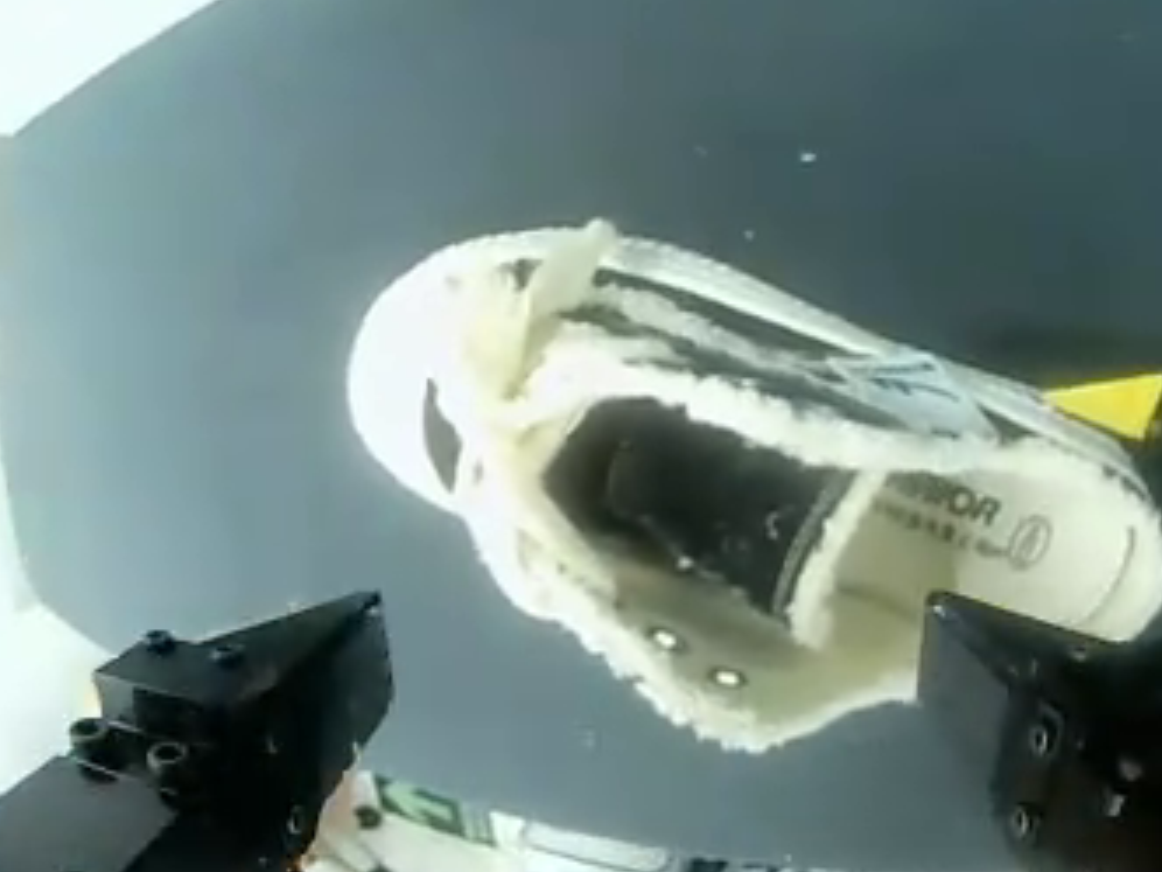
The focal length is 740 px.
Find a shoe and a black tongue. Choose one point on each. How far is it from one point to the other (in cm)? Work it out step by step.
Shoe: at (813, 499), depth ≈ 16.9 cm
Black tongue: at (617, 488), depth ≈ 19.0 cm
Difference in the image plane ≈ 4.7 cm
Depth difference = 19.0 - 16.9 = 2.1 cm
Straight-line distance = sqrt(difference in the image plane^2 + depth difference^2) = sqrt(4.7^2 + 2.1^2) = 5.1 cm
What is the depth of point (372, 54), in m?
0.264
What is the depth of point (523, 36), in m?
0.248
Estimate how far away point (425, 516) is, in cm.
27.7
